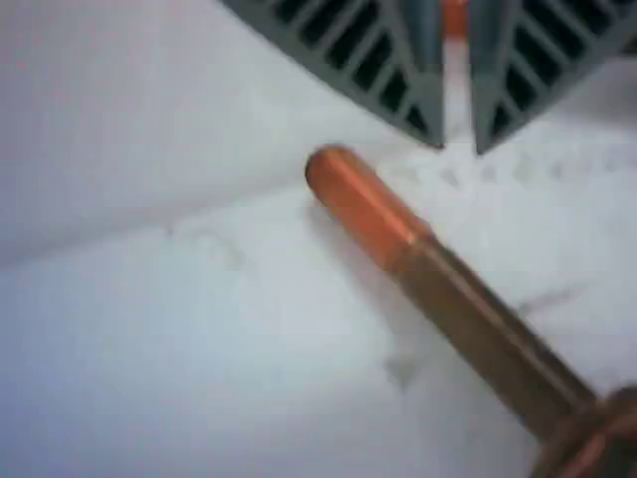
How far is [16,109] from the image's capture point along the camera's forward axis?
0.139m

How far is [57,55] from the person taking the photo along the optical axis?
0.441 ft

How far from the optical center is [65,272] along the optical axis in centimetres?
16.2

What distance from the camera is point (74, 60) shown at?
0.441 ft

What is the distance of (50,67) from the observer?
5.31 inches
